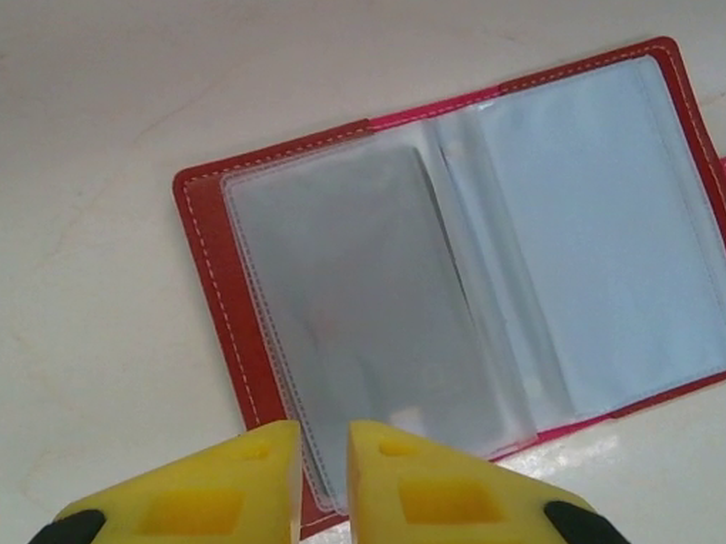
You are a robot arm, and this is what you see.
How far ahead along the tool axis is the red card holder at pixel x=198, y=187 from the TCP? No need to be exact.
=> Close to 8 cm.
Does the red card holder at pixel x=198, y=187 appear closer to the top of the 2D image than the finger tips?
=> Yes.
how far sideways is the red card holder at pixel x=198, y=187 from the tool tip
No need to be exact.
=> Should be 4 cm to the left.
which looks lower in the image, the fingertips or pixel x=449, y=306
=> The fingertips are lower in the image.
